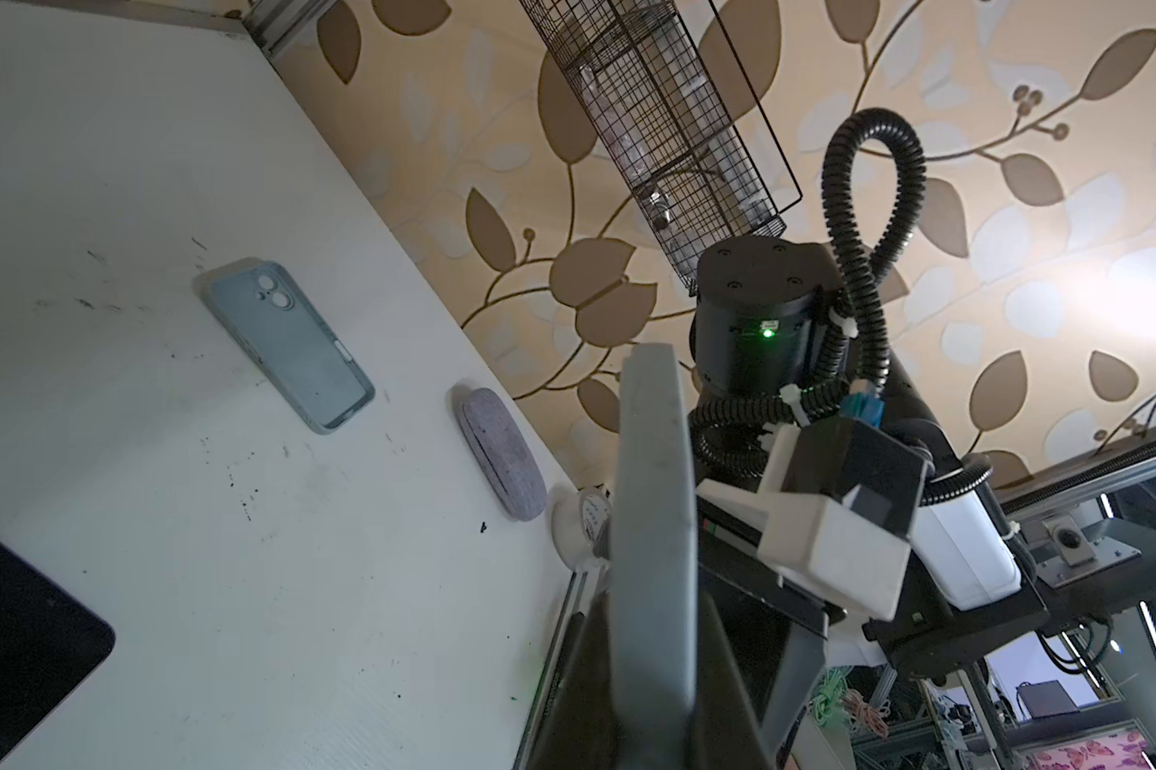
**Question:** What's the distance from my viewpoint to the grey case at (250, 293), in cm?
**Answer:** Depth: 44.5 centimeters.

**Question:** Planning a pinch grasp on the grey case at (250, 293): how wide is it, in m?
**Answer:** About 0.071 meters.

